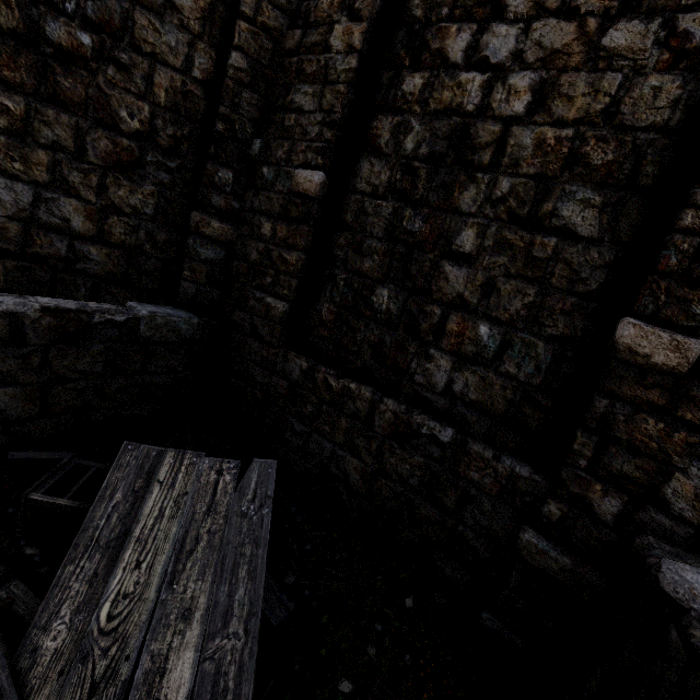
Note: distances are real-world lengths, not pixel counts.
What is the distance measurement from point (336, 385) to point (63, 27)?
5128mm

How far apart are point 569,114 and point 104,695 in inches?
223

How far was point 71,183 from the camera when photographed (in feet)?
14.5

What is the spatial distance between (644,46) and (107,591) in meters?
6.03

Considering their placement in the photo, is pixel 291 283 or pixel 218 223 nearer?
pixel 291 283

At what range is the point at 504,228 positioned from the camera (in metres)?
3.54

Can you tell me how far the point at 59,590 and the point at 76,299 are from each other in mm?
3792

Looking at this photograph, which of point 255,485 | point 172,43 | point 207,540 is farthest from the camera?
point 172,43

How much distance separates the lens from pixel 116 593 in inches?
97.7

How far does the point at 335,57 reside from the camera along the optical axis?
416 cm

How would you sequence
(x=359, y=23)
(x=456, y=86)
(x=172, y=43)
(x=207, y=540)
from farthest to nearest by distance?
(x=172, y=43), (x=359, y=23), (x=456, y=86), (x=207, y=540)

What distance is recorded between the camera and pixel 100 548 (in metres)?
2.68

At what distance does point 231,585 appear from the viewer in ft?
8.68

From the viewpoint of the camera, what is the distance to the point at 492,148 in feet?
11.7

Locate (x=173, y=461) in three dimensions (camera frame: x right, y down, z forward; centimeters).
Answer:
(-164, 103, 325)

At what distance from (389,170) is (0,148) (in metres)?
4.56

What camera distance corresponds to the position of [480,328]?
3.68m

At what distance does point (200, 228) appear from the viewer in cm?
484

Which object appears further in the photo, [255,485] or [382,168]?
[382,168]

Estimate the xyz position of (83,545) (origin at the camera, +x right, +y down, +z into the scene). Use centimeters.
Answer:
(-202, 148, 266)

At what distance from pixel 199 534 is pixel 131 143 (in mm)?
4755

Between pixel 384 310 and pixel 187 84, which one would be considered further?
pixel 187 84

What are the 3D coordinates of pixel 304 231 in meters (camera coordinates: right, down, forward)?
(-0.58, -1.51, 4.45)
